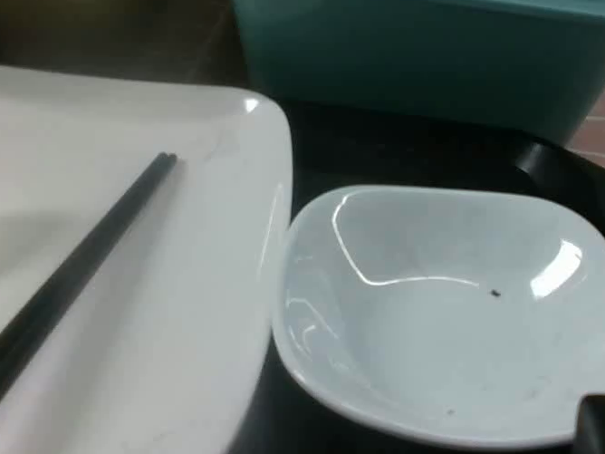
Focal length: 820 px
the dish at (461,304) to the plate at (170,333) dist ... 109mm
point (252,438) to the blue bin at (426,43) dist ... 191mm
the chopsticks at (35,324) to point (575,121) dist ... 254mm
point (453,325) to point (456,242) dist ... 35mm
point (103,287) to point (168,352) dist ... 44mm
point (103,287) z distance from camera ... 320mm
